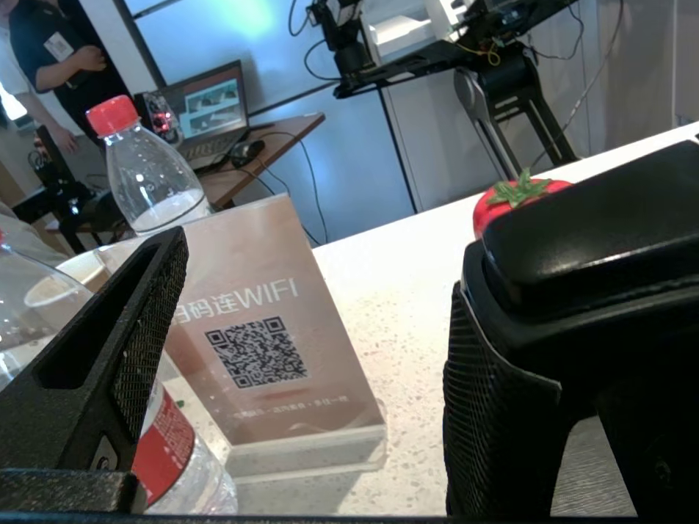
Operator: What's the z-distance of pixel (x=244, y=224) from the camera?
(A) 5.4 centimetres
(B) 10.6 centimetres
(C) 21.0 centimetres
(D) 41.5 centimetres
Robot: C
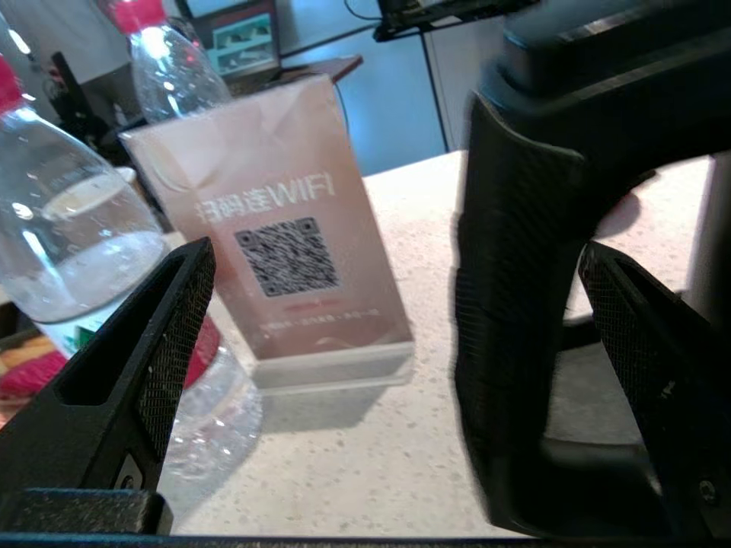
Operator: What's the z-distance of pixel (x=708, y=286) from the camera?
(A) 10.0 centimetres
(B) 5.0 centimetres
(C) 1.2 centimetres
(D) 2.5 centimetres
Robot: A
